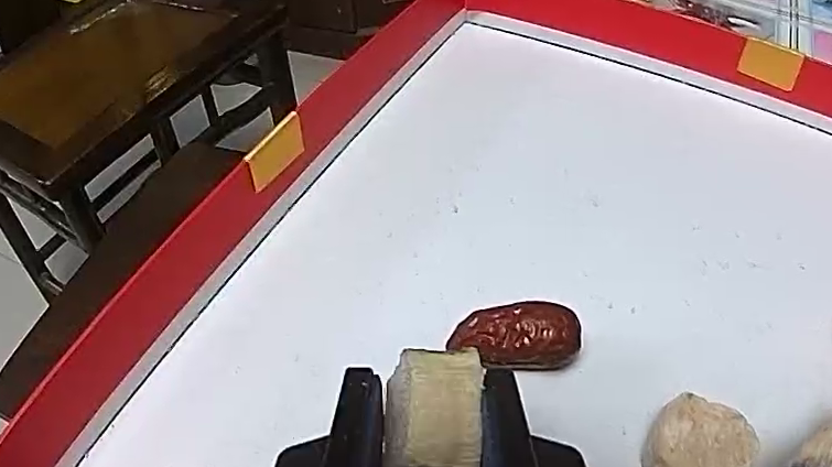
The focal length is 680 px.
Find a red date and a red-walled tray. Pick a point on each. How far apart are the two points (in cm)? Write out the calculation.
Red date: at (516, 335), depth ~ 16.0 cm
Red-walled tray: at (227, 228), depth ~ 18.5 cm
Difference in the image plane ~ 8.1 cm
Depth difference = 18.5 - 16.0 = 2.5 cm
Distance = sqrt(difference in the image plane**2 + depth difference**2) = sqrt(8.1**2 + 2.5**2) = 8.5 cm
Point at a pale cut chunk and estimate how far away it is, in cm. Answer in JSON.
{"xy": [433, 417], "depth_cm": 11.1}
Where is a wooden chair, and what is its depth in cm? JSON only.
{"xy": [84, 63], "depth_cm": 85.0}
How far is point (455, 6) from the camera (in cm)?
27.7
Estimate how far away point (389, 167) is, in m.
0.22
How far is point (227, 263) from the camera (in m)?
0.19
